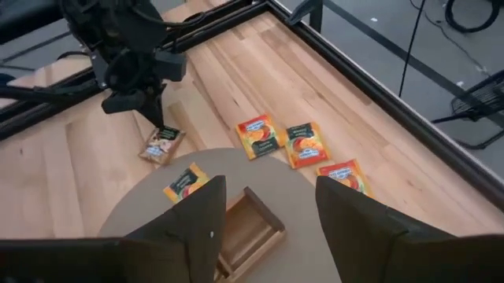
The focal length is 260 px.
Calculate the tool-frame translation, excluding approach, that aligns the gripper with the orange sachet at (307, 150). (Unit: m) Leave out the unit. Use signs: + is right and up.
0.082, -0.101
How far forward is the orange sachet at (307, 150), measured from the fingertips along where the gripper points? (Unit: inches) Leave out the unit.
11.3
